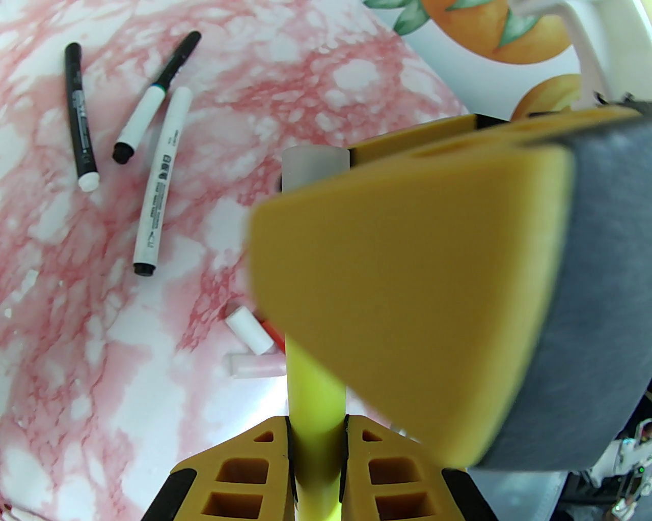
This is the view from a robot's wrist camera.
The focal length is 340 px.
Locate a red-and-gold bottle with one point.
The camera can't see the red-and-gold bottle from here.
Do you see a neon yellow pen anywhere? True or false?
True
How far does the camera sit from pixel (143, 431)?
17.2 cm from the camera.
